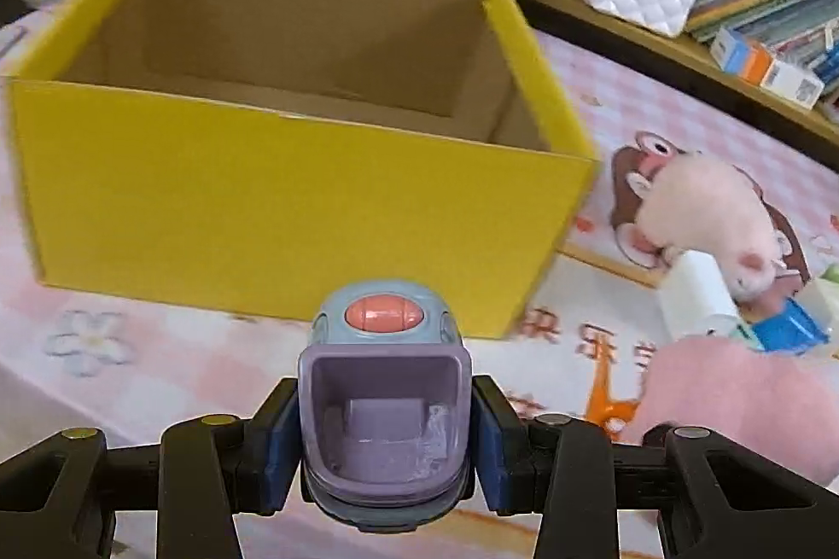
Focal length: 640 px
Would the purple toy at x=383, y=416 make it through a 2 cm-wide passage? Write 1 for yes and 0 for no.
0

Of the yellow box at x=294, y=195 and the purple toy at x=383, y=416, which one is farther from the camera?
yellow box

Distance of the purple toy at x=383, y=416 relative to the yellow box at x=294, y=195? Give it in centimetres.
14.2

